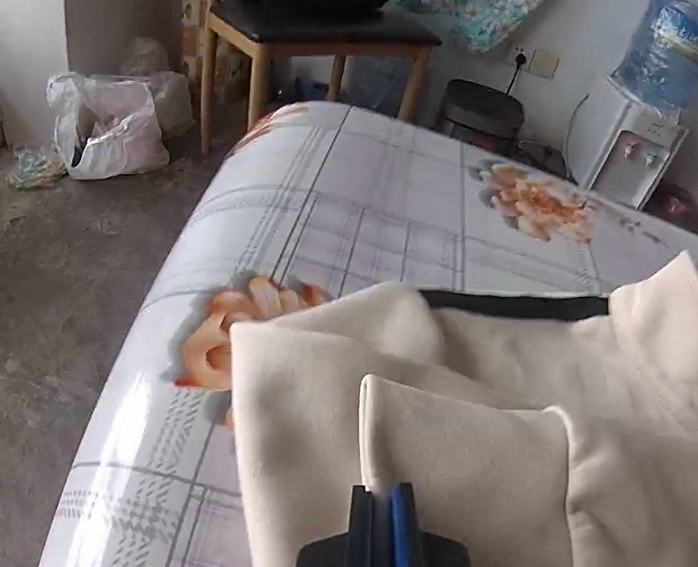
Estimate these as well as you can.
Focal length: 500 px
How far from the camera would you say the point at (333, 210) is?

Roughly 11.7in from the viewpoint.

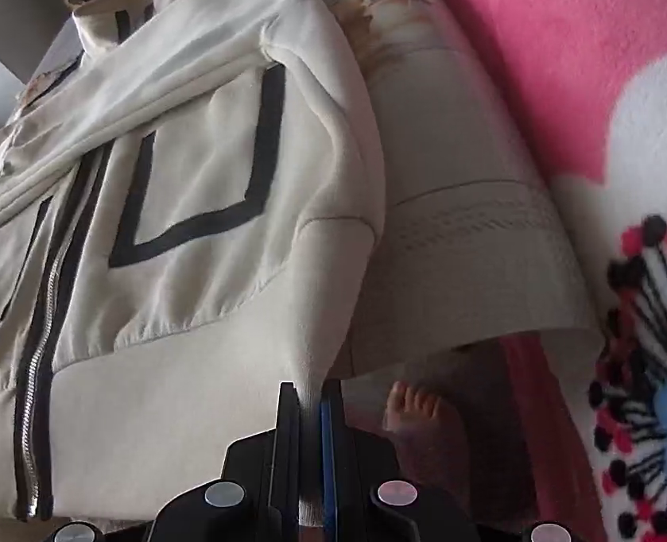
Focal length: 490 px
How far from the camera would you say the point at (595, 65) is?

Roughly 6.6in from the viewpoint.

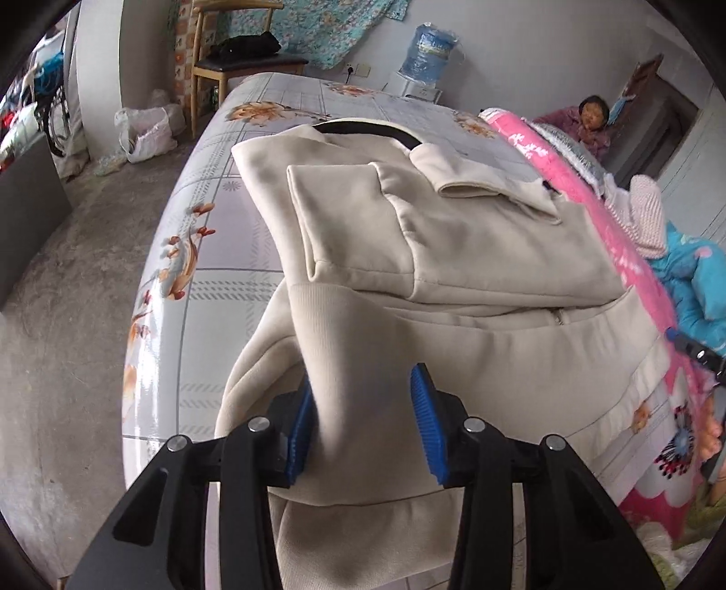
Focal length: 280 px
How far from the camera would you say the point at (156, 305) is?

Roughly 5.1in from the viewpoint.

